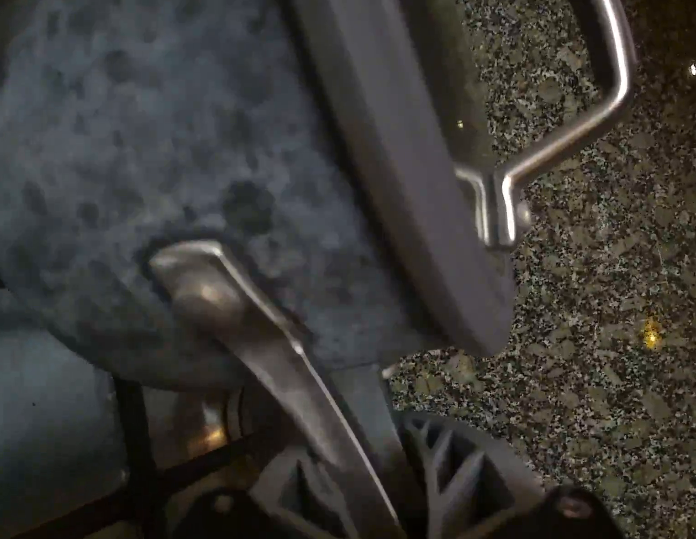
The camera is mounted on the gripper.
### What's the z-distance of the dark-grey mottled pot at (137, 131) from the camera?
Somewhere near 6.9 cm.

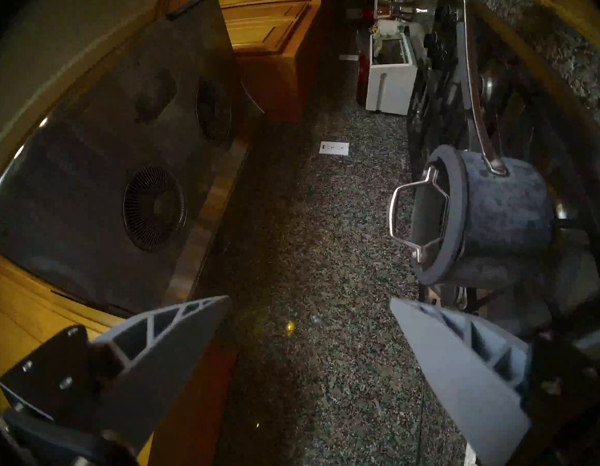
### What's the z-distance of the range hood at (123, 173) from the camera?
Somewhere near 48.3 cm.

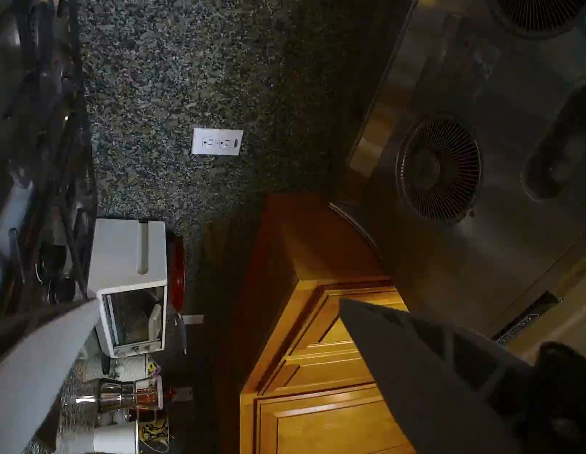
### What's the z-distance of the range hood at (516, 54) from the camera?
Somewhere near 51.8 cm.

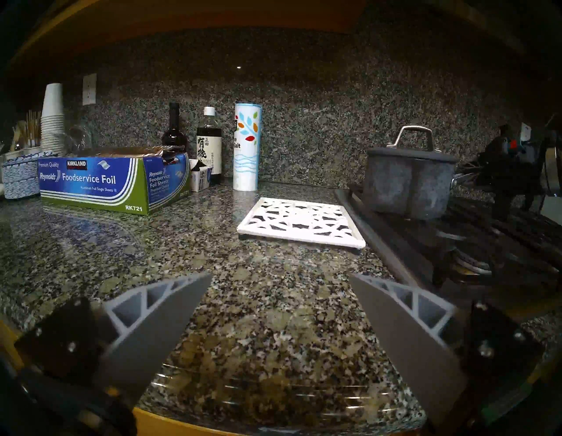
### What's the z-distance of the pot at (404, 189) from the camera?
Somewhere near 31.5 cm.

